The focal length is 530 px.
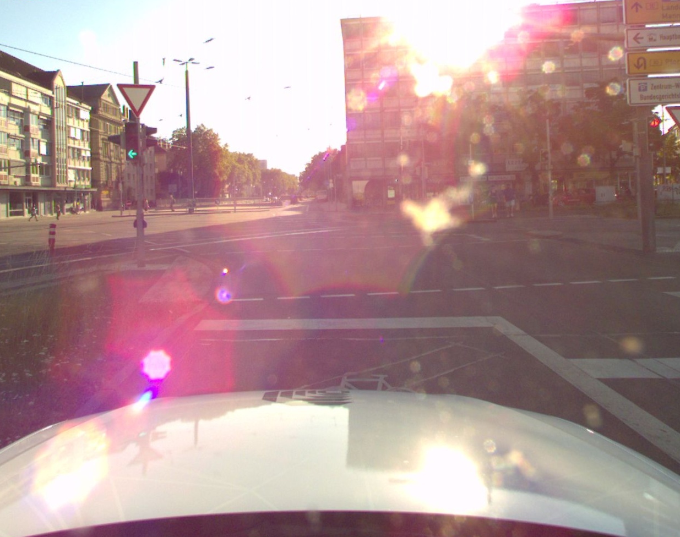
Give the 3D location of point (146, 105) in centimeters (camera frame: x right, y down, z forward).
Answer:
(-427, -353, 1114)

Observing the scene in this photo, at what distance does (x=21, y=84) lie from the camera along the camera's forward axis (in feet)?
190

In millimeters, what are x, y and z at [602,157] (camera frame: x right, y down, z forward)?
(23171, -9937, 48474)

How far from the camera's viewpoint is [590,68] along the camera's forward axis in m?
52.2

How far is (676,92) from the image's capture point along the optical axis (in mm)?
12713

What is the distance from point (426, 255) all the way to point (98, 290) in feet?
28.0

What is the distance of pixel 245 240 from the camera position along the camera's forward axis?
18019 mm

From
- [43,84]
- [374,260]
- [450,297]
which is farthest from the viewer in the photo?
[43,84]

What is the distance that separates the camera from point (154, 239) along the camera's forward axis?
64.9ft

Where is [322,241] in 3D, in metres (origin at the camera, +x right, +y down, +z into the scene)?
(-0.60, -0.89, 17.08)

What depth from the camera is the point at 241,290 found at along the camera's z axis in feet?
28.2

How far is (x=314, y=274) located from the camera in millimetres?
10186

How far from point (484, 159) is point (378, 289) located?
4865 cm

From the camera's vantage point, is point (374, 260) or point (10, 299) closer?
point (10, 299)

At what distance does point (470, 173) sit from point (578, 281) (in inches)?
1785

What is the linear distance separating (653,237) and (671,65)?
544 cm

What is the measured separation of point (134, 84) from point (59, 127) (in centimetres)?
6758

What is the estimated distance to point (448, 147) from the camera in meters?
49.4

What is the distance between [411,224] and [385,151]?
30.8 meters

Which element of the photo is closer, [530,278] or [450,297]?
[450,297]

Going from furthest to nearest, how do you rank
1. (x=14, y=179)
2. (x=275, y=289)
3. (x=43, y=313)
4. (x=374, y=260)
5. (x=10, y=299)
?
1. (x=14, y=179)
2. (x=374, y=260)
3. (x=275, y=289)
4. (x=43, y=313)
5. (x=10, y=299)

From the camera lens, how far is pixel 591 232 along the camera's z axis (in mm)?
17975

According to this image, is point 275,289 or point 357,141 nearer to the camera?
point 275,289
